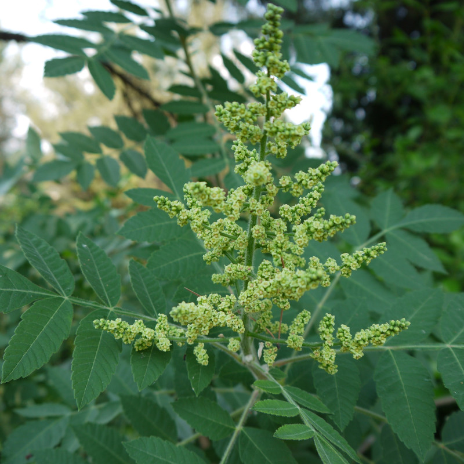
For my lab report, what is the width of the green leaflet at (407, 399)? 0.022 m
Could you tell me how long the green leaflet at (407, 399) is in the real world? 0.046 m
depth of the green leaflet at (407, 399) 0.232 m
